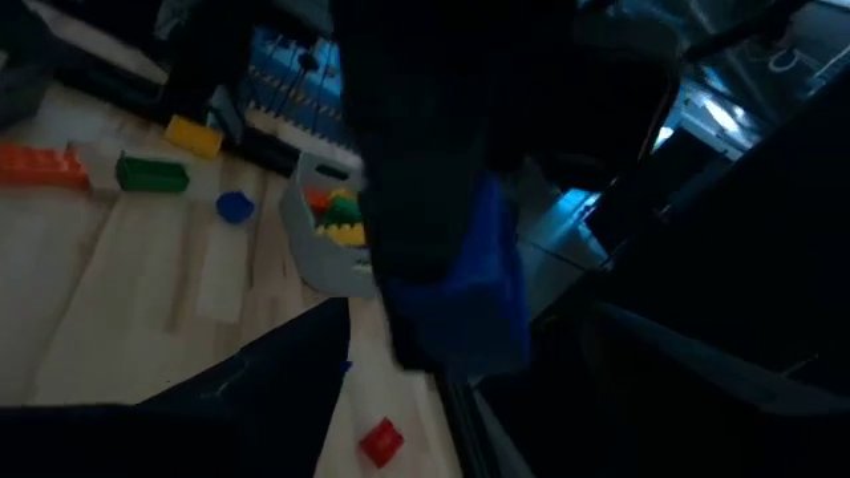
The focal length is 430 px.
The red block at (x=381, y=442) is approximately 3.4 centimeters in width.
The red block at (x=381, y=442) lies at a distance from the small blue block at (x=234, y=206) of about 32.5 centimeters.
